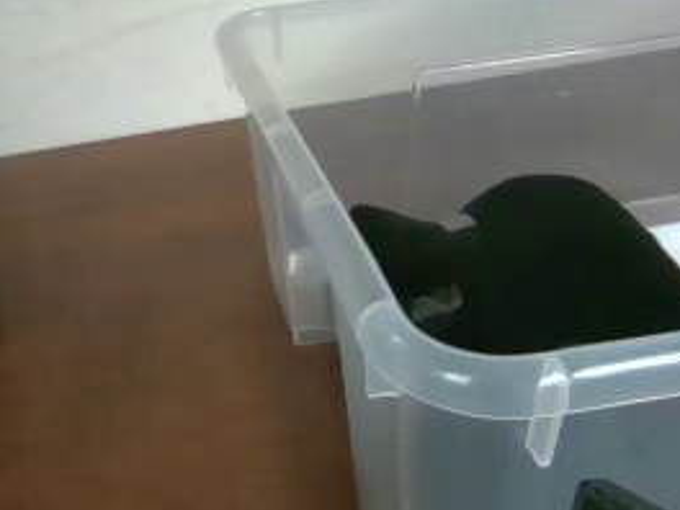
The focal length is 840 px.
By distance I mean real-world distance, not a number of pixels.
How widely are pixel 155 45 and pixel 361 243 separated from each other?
410 millimetres

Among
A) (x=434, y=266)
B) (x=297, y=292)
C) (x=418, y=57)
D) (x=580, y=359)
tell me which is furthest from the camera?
(x=418, y=57)

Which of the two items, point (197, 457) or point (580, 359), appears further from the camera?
point (197, 457)

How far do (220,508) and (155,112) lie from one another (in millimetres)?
366

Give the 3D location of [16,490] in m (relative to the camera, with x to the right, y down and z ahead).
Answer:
(-0.128, 0.094, 0.316)

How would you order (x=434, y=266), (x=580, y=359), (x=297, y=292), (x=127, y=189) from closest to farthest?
(x=580, y=359) < (x=434, y=266) < (x=297, y=292) < (x=127, y=189)

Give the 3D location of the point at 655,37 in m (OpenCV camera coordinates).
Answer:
(0.151, -0.108, 0.449)

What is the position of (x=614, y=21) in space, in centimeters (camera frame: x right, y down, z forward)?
(13.0, -11.4, 43.8)

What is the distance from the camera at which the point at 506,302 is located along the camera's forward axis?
0.321 metres

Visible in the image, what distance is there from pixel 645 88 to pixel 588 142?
37 mm

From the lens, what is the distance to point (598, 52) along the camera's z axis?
0.445 meters

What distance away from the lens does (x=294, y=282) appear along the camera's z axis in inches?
15.08

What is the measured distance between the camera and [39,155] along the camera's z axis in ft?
1.909

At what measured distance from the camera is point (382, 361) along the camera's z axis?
0.614ft

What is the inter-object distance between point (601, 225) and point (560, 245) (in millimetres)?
27

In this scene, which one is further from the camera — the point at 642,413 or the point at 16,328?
the point at 16,328

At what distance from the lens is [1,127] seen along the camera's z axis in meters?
0.571

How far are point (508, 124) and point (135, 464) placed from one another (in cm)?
25.5

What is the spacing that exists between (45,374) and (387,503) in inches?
7.74

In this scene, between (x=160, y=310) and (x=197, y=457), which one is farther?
(x=160, y=310)

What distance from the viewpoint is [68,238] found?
0.482 meters

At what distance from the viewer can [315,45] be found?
39.7cm

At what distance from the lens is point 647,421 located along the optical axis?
19.9 cm
